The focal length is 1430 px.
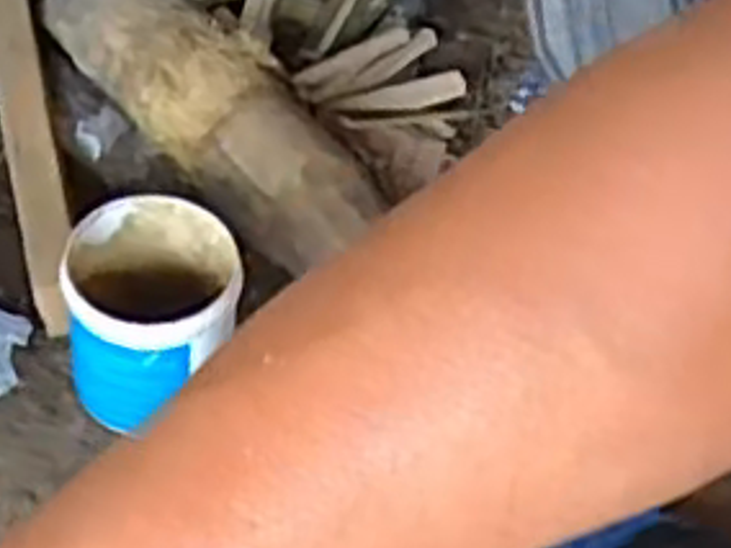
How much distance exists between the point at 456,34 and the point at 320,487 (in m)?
0.845

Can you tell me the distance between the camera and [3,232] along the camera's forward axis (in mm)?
924

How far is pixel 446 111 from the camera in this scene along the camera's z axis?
1008 mm

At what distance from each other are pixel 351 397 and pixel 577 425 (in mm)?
43

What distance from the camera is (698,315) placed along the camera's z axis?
273 millimetres

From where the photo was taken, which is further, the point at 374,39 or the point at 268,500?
the point at 374,39

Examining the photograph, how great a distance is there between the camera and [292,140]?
2.855 feet

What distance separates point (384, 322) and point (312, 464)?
0.030 metres

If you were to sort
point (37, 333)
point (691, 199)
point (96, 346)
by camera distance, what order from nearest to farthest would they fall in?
point (691, 199) < point (96, 346) < point (37, 333)

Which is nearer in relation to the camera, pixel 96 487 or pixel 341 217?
pixel 96 487

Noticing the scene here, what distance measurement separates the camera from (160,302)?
835mm

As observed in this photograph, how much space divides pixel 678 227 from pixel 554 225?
2.2 cm

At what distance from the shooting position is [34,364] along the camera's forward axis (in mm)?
858

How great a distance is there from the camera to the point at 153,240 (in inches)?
32.23

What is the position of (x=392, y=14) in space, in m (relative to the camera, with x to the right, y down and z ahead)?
(0.020, -0.192, 1.061)

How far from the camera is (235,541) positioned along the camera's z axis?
0.269 metres

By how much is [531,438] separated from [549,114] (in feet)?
0.217

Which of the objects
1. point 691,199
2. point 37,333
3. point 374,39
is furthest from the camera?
point 374,39

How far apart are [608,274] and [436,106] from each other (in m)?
0.744

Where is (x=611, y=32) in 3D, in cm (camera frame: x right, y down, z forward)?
(7.3, -7.2, 43.3)

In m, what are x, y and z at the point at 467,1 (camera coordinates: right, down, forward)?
(0.078, -0.210, 1.111)

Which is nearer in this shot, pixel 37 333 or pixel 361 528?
pixel 361 528

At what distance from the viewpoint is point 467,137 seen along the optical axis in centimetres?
101.3
